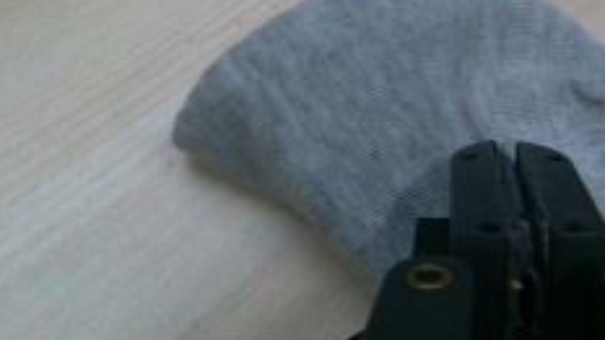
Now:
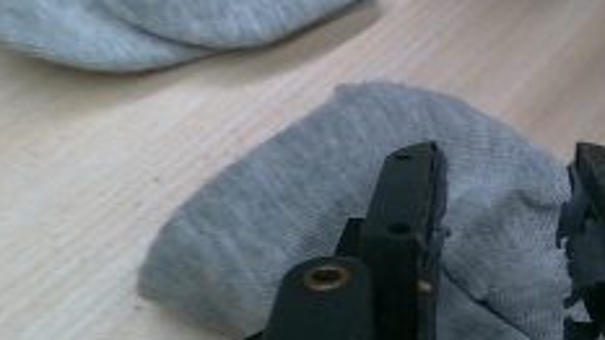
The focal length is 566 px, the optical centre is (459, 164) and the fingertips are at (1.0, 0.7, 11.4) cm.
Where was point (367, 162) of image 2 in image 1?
[420, 27]
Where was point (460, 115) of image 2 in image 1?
out of view
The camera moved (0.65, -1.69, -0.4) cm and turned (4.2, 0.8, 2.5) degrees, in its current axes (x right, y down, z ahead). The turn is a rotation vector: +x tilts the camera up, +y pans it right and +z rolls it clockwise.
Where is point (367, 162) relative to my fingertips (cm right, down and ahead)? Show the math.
In image 1: (420, 27)
Lens distortion: small
Without the rotation = (420, 27) rotated by (-4.2, -0.8, -2.5) degrees = (408, 72)
Disparity in y = 72 - 162 = -90 px
Pixels from centre = 72 - 164 = -92 px
Depth = (focal length * move down - pixels from centre * move ahead) / disparity = (566 * (-1.69) - (-92) * (-0.4)) / (-90) = (-956.54 - 36.8) / (-90) = -993.34 / (-90) = 11.0 cm
Right of the camera = (x - centre x) * depth / focal length = (367 - 459) * 11.0 / 566 = -1.8 cm
Down from the camera = (y - centre y) * depth / focal length = (162 - 164) * 11.0 / 566 = 0.0 cm
Offset = (right, down, depth) - fingertips = (-1.8, 0.0, 11.0) - (1.0, 0.7, 11.4) = (-2.8, -0.7, -0.4) cm
If I closed now, would that point be between the fingertips? maybe
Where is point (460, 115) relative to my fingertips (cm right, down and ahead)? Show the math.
In image 1: out of view, so can't triangulate
Estimated depth ≈ 12.0 cm
Right of the camera = (x - centre x) * depth / focal length = (460 - 459) * 12.0 / 566 = 0.0 cm
Down from the camera = (y - centre y) * depth / focal length = (115 - 164) * 12.0 / 566 = -1.0 cm
Offset = (right, down, depth) - fingertips = (0.0, -1.0, 12.0) - (1.0, 0.7, 11.4) = (-1.0, -1.7, 0.6) cm
If I closed now, would that point be between the fingertips? maybe
